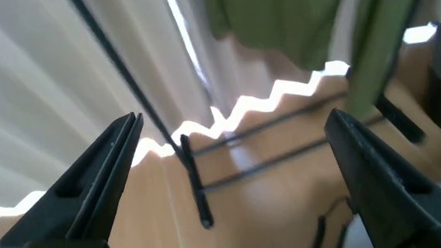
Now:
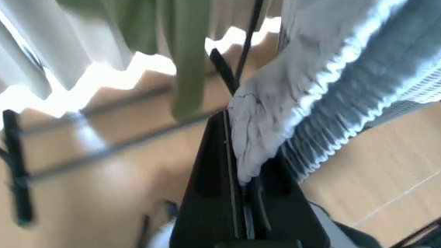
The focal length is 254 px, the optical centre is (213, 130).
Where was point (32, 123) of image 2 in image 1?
[198, 144]
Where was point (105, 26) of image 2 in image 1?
[261, 60]
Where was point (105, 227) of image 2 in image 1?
[272, 232]
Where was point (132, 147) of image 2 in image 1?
[285, 161]
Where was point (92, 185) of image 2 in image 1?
[254, 195]
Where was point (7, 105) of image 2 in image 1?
[183, 131]
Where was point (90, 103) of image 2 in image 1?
[241, 125]
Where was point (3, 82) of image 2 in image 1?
[182, 115]
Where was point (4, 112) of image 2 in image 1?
[181, 136]
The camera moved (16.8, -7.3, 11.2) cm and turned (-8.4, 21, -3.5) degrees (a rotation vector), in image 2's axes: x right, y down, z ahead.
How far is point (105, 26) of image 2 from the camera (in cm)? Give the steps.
In image 1: (261, 60)
Lens distortion: small
Without the rotation = (261, 60) rotated by (8.4, -21, 3.5) degrees = (172, 18)
Disparity in x = 172 - 105 = 67 px
Pixels from centre = 172 - 213 = -41 px
Depth = (focal length * move right - pixels from centre * move ahead) / disparity = (254 * 16.8 - (-41) * 11.2) / 67 = (4267.2 - (-459.2)) / 67 = 4726.4 / 67 = 70.5 cm
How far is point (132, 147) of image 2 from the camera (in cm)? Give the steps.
In image 1: (285, 161)
Lens distortion: small
Without the rotation = (285, 161) rotated by (8.4, -21, 3.5) degrees = (189, 124)
Disparity in x = 189 - 132 = 57 px
Pixels from centre = 189 - 213 = -24 px
Depth = (focal length * move right - pixels from centre * move ahead) / disparity = (254 * 16.8 - (-24) * 11.2) / 57 = (4267.2 - (-268.8)) / 57 = 4536 / 57 = 79.6 cm
